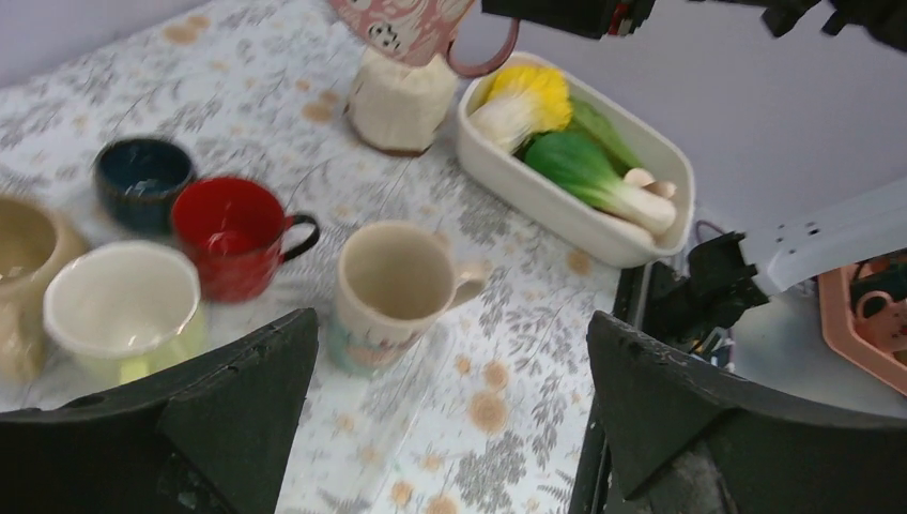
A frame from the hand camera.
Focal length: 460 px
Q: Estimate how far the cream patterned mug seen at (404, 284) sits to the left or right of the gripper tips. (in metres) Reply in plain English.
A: Centering the tool tip on the cream patterned mug seen at (404, 284) calls for a sideways translation of 0.042 m to the left.
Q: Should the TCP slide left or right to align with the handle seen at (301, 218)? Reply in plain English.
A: With respect to the fingers, the handle seen at (301, 218) is located on the left.
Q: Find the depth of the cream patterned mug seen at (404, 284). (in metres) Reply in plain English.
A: The distance between the lens and the cream patterned mug seen at (404, 284) is 0.402 m.
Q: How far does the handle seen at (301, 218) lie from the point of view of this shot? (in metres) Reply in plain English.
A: Along the camera's viewing axis, the handle seen at (301, 218) is 0.415 m out.
